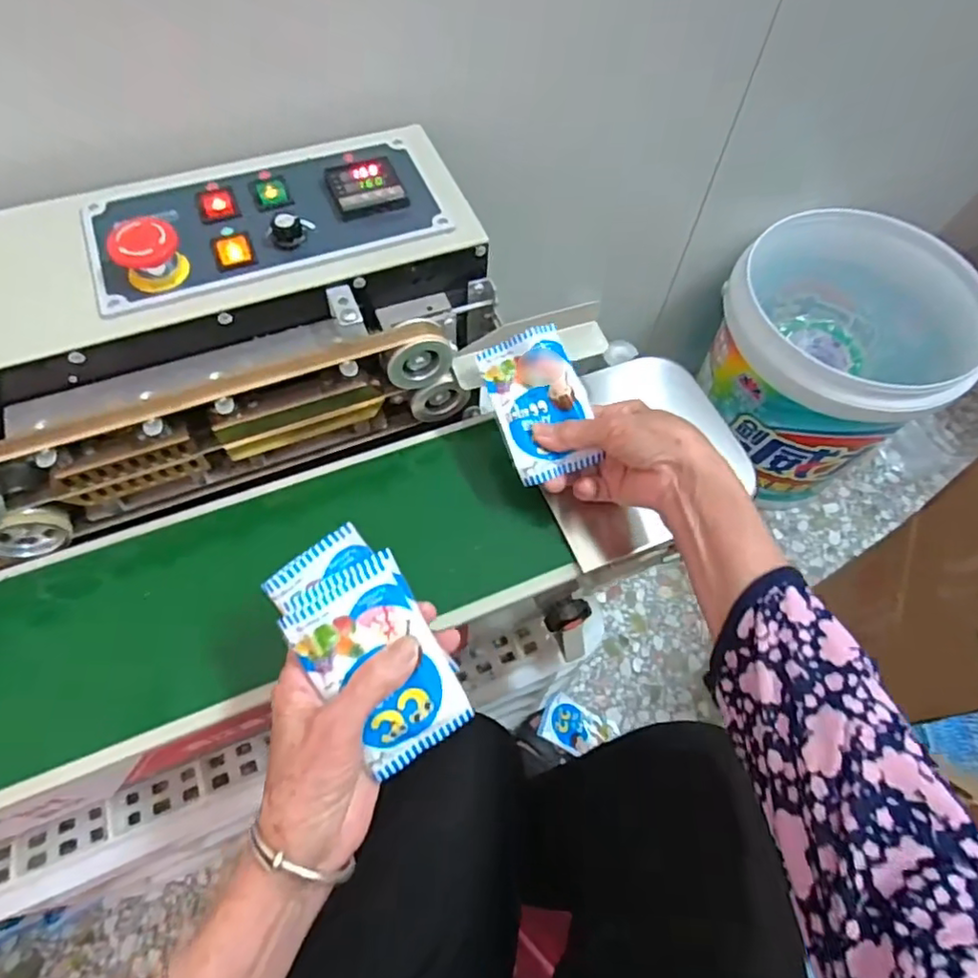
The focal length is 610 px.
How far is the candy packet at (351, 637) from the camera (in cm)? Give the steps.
Edges: (327, 577), (424, 752)
Physical span ≈ 10.8 cm
Span in pixels = √((424 - 327)² + (752 - 577)²) = 200 px
Distance = focal length × physical span / span in pixels = 610 × 10.8 / 200 = 32.9 cm
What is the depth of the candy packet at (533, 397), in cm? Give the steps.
Edges: (510, 338), (571, 474)
Physical span ≈ 10.5 cm
Span in pixels = √((571 - 510)² + (474 - 338)²) = 149 px
Distance = focal length × physical span / span in pixels = 610 × 10.5 / 149 = 43.0 cm
